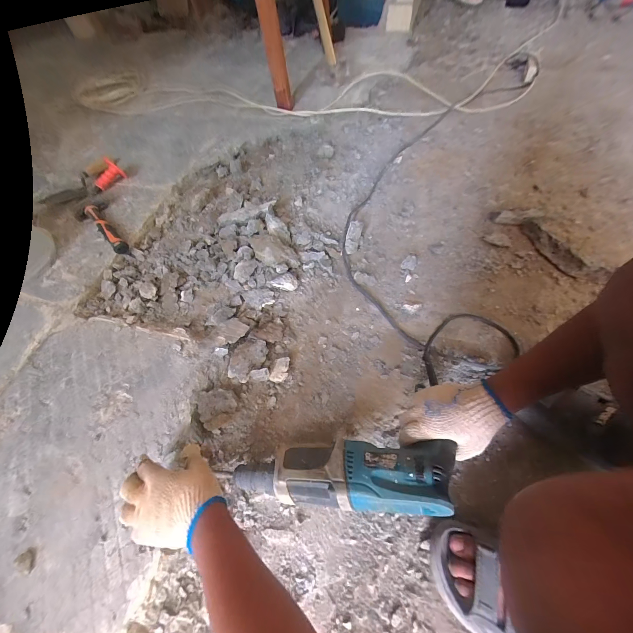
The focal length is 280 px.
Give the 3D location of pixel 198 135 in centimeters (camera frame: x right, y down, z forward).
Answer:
(-47.9, -73.7, 114.3)

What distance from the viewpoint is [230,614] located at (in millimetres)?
242

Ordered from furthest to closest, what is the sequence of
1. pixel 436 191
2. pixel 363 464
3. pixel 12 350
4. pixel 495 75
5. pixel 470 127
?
pixel 495 75 → pixel 470 127 → pixel 436 191 → pixel 12 350 → pixel 363 464

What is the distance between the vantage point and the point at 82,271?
2.571ft

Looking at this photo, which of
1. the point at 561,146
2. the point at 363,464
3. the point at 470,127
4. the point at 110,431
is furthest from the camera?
the point at 470,127

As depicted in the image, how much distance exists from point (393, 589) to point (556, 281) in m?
0.730

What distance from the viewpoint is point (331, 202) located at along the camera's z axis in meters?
0.908

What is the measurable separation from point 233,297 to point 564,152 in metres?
1.189

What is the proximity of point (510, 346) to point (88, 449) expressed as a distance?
866 millimetres

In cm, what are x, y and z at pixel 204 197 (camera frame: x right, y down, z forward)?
(-37.7, -40.1, 94.5)

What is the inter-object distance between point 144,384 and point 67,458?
6.81 inches

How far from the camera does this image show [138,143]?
1.212 meters

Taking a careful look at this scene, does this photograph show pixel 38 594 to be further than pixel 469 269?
No

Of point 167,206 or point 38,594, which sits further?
point 167,206

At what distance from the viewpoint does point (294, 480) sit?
1.403ft

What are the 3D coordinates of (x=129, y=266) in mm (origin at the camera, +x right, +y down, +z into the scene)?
(-535, -144, 803)

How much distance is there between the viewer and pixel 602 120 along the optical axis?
1034 mm

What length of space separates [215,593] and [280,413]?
0.315 meters

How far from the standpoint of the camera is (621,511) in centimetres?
12.4

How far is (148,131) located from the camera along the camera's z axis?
1.221 meters

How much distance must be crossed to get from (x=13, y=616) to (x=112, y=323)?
50.1cm

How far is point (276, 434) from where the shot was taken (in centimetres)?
54.5
